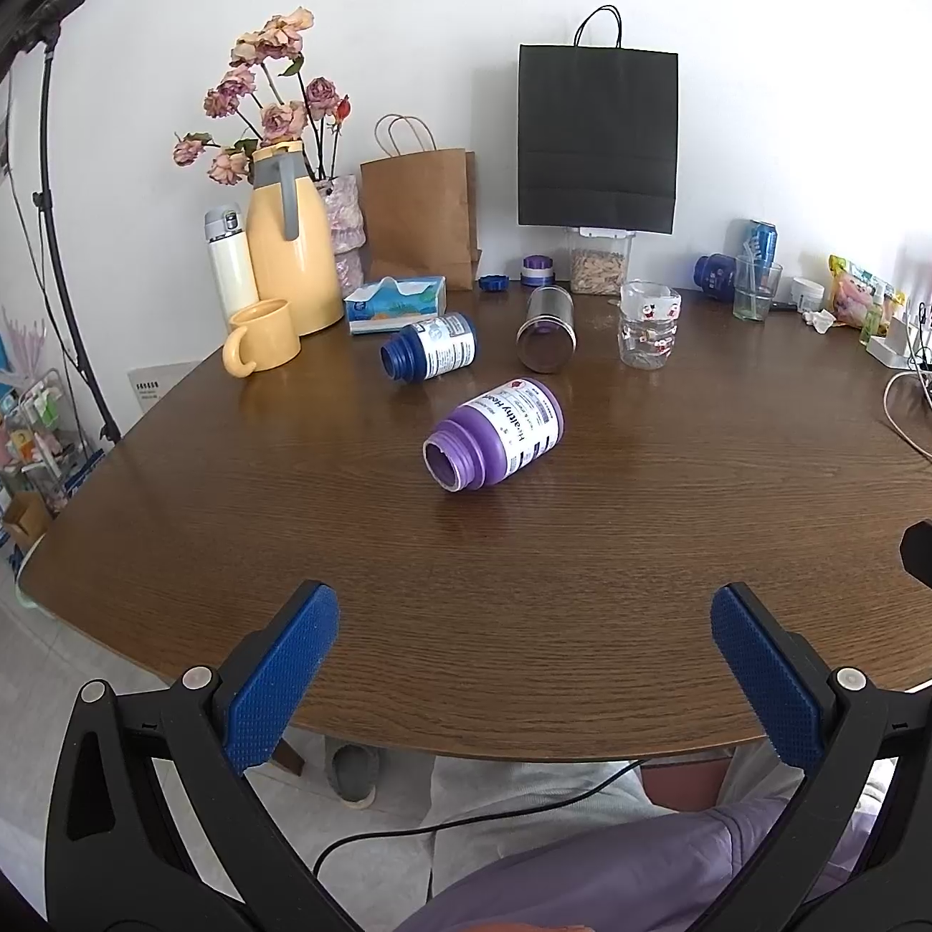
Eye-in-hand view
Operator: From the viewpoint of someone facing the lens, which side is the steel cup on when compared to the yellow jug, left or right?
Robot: Left
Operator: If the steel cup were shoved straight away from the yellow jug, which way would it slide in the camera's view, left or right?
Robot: Right
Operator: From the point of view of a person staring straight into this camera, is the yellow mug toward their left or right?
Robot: Right
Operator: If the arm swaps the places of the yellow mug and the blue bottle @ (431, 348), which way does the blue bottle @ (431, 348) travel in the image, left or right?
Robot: Left
